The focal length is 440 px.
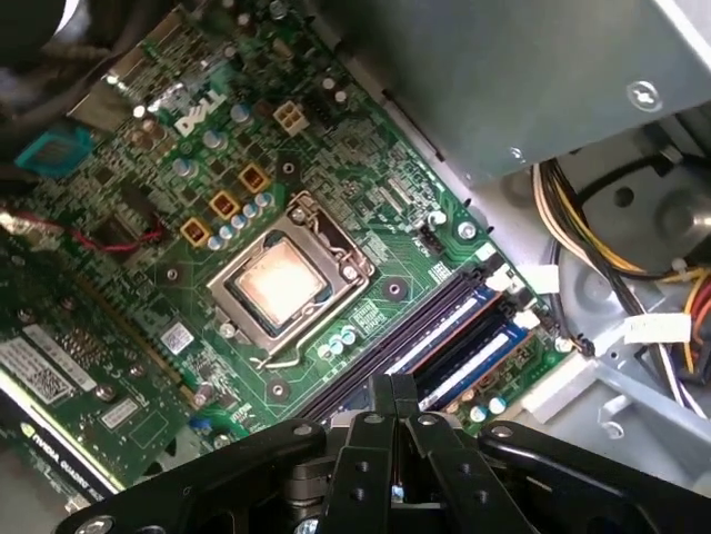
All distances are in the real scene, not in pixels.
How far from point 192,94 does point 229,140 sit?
1.06 inches

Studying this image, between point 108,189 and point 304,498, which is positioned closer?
point 304,498

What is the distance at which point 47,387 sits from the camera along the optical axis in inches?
5.79

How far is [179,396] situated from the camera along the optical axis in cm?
19.9

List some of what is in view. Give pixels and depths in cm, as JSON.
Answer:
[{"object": "motherboard", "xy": [366, 146], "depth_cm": 20.3}]

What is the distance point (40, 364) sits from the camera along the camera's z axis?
0.498 ft

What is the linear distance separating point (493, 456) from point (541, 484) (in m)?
0.01

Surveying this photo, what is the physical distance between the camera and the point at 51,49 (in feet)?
0.43

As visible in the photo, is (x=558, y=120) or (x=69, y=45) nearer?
(x=558, y=120)

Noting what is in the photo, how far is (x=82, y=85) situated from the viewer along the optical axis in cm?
15.1

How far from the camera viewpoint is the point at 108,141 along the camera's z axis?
0.20m

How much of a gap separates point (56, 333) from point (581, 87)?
19.0 centimetres

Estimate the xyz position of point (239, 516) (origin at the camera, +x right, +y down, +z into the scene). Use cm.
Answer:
(-2.5, 5.3, 9.4)

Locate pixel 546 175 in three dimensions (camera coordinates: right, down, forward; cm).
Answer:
(8.4, -4.2, 19.2)

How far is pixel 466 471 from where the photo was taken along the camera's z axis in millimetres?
91

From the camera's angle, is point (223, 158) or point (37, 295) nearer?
point (37, 295)

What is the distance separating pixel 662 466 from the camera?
0.768 ft

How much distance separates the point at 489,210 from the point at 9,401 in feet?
0.68
